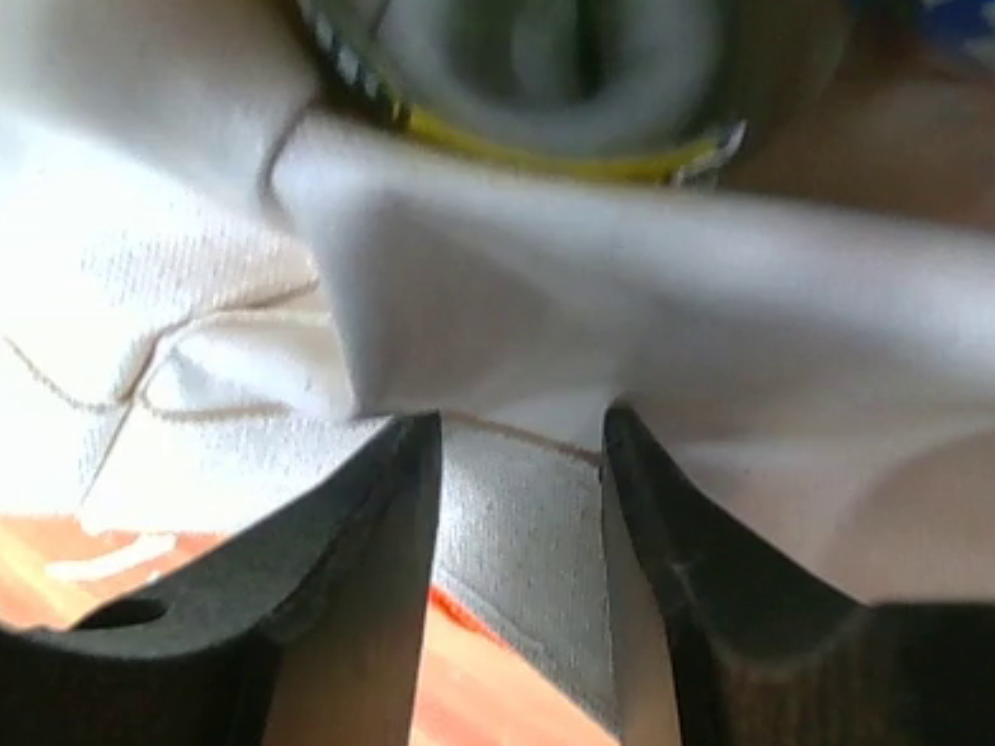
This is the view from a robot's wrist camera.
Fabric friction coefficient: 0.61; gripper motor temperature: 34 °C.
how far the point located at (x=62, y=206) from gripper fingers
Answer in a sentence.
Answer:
I'd put it at 79 mm.
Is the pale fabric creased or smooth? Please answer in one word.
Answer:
Creased.
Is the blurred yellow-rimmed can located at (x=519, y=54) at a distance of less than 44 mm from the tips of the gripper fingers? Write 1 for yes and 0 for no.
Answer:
0
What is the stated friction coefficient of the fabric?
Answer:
The stated friction coefficient of the fabric is 0.61.
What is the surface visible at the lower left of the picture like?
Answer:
It is an orange surface with pale streaks.
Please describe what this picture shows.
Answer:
The picture shows a close view of two dark gripper fingers at a pale, creased piece of fabric, with a blurred, rounded object with a yellow edge behind it.
